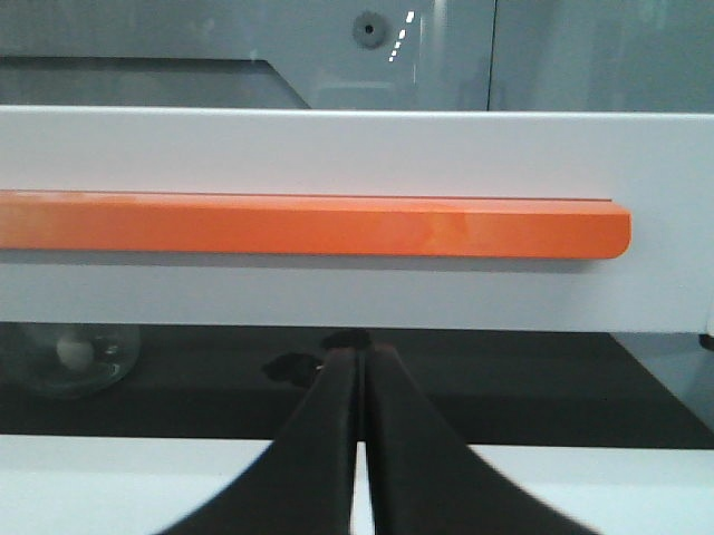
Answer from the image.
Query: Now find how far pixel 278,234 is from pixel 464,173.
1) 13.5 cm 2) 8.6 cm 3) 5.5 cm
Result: 2) 8.6 cm
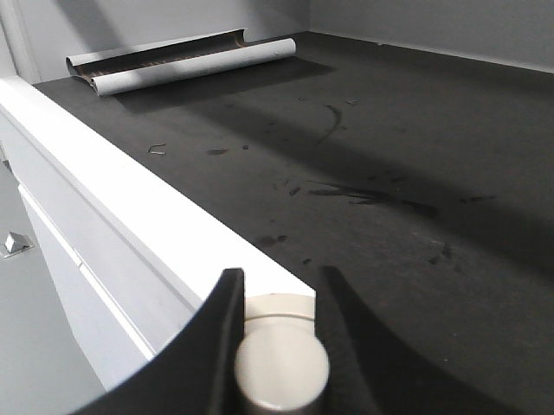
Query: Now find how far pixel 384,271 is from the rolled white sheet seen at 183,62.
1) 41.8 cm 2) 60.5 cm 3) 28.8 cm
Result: 2) 60.5 cm
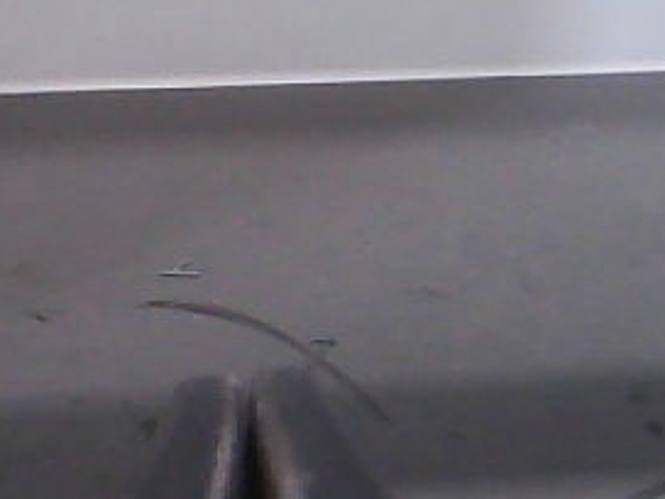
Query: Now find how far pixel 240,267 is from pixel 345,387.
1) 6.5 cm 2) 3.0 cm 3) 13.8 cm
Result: 3) 13.8 cm
